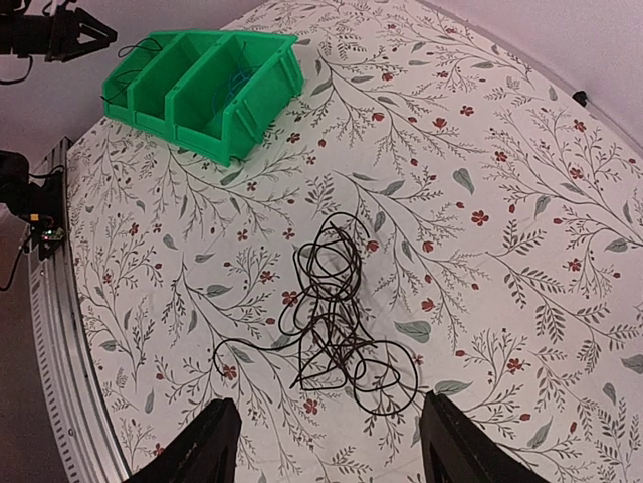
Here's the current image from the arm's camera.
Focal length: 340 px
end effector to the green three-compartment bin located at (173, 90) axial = 0.382 m.
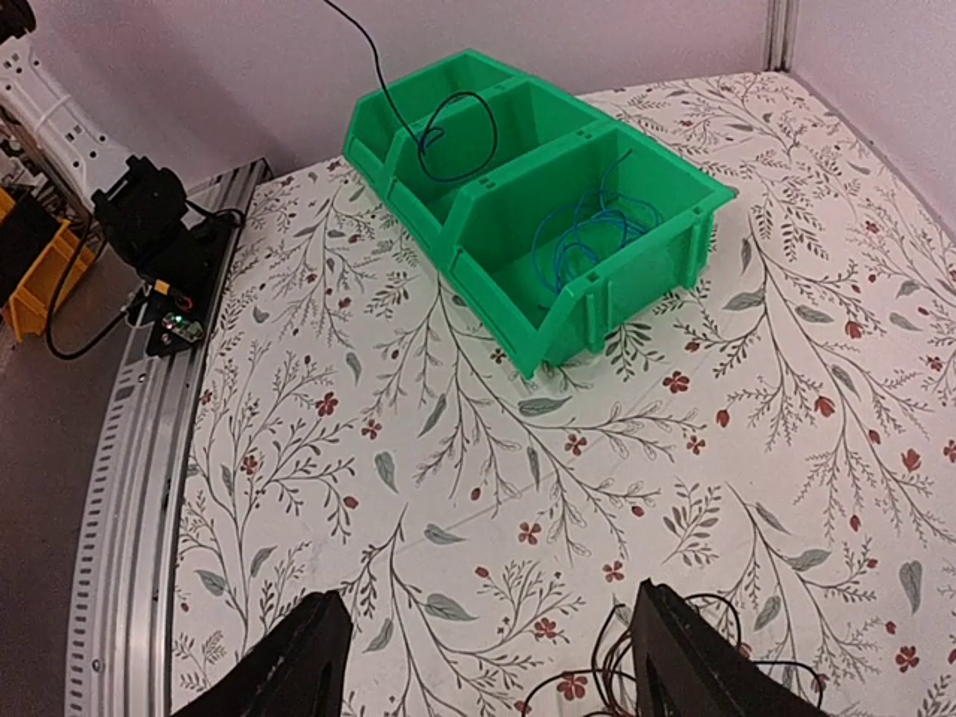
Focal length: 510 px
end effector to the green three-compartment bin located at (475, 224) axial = 0.298 m.
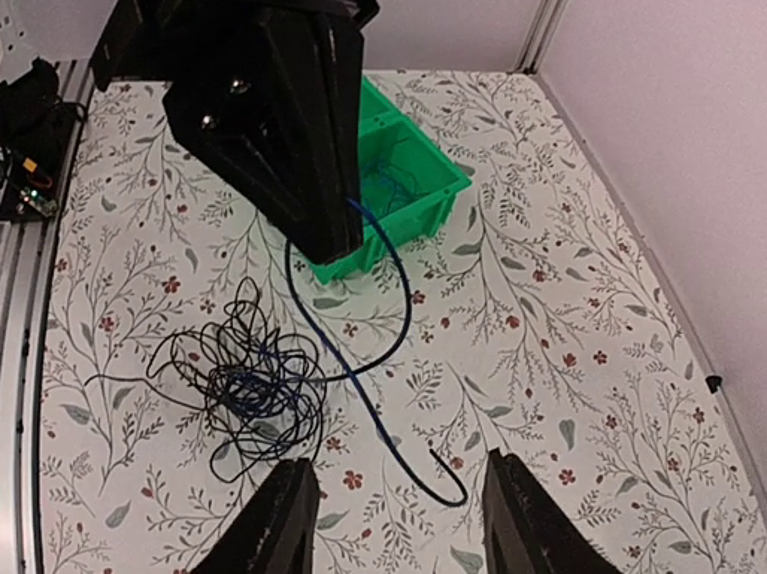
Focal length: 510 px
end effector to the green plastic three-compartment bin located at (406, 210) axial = 0.381 m.
